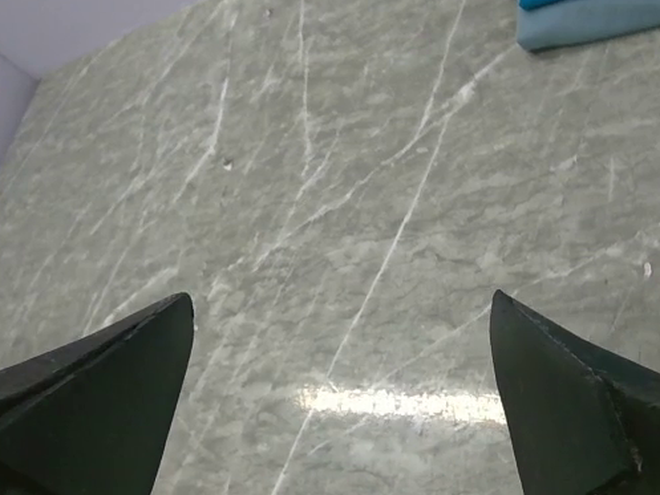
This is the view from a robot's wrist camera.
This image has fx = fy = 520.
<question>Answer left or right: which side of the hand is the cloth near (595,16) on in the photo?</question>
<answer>right</answer>
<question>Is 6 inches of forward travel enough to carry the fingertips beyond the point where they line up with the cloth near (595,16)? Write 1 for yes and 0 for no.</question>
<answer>0</answer>
